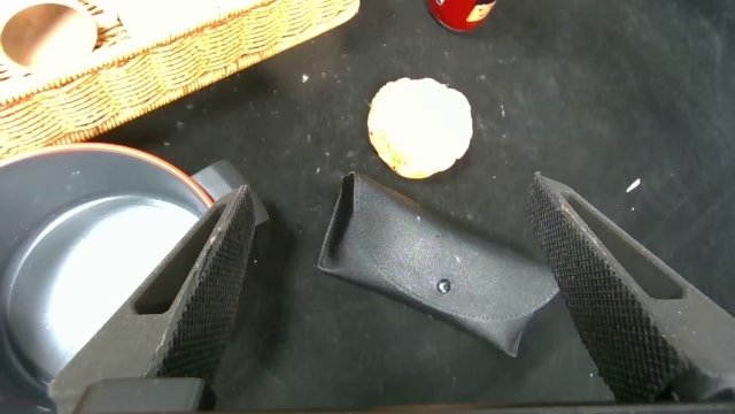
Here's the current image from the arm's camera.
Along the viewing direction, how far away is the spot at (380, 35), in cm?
The depth is 32.5 centimeters.

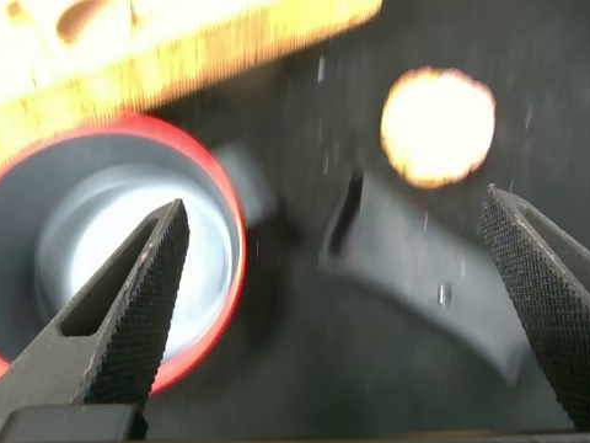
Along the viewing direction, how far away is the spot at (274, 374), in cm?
The depth is 26.4 centimeters.

